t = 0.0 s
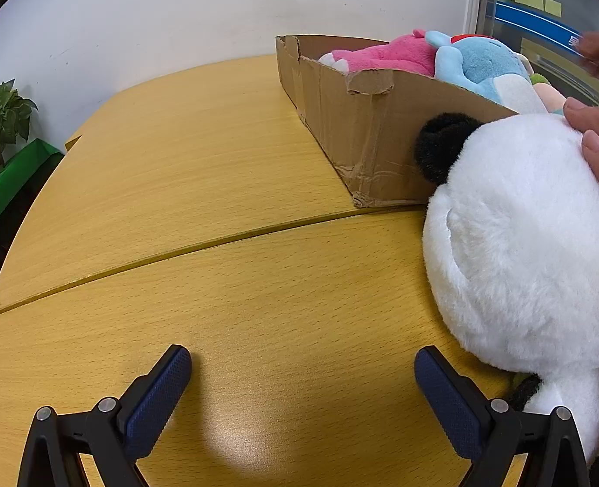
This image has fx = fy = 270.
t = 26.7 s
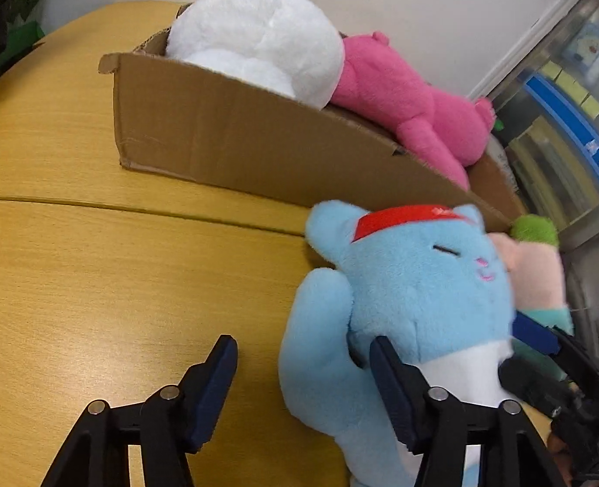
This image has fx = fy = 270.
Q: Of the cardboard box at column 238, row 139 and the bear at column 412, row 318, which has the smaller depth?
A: The bear is nearer.
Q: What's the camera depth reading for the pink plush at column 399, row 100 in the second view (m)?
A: Around 0.269 m.
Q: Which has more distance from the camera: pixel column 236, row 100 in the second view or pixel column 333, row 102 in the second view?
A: Pixel column 333, row 102 in the second view, I'd say.
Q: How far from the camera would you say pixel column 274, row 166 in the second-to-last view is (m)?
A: It's roughly 0.223 m from the lens.
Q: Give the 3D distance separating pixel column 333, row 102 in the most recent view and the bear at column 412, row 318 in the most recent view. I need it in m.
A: approx 0.264 m
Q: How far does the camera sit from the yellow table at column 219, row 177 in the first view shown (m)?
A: Depth: 0.214 m.
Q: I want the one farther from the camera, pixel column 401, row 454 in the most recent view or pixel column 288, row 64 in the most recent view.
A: The farther one is pixel column 288, row 64 in the most recent view.
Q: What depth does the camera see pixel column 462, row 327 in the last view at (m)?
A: About 0.108 m.
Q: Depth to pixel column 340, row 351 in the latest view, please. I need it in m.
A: Its depth is about 0.119 m.
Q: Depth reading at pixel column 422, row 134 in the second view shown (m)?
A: Roughly 0.288 m from the viewpoint.
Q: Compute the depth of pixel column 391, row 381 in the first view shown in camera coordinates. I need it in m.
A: 0.108 m, roughly.
